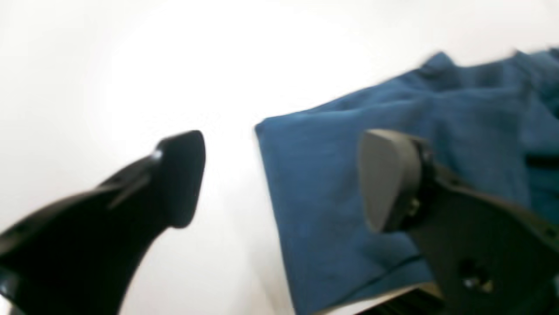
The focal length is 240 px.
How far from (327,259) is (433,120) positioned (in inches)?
6.20

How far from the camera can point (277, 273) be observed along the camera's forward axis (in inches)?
7.82

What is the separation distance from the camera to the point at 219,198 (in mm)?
210

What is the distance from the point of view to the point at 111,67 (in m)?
0.233

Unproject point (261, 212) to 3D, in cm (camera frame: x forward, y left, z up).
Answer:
(20.9, 2.0, -4.6)

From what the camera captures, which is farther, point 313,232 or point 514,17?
point 514,17

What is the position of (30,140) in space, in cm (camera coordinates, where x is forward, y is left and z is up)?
(20.9, 22.7, 1.7)

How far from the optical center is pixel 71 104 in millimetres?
221

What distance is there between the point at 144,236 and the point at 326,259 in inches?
6.22

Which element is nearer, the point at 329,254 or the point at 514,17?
the point at 329,254

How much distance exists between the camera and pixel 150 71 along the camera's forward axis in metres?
0.235

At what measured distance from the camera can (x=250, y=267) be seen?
0.197 metres

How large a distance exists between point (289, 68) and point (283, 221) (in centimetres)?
15.6

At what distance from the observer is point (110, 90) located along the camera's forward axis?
22.8 centimetres

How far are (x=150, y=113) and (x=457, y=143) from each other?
284 millimetres

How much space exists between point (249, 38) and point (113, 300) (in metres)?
0.255

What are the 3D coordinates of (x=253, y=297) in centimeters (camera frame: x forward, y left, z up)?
(19.2, 2.5, -11.1)

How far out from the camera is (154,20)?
24.8 centimetres

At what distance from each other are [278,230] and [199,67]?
7.02 inches

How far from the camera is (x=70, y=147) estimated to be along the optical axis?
211 millimetres
